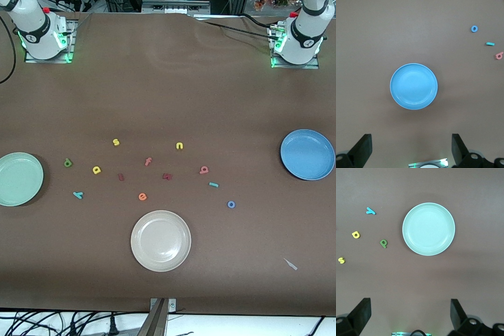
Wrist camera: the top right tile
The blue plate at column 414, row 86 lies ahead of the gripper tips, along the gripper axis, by 42 cm.
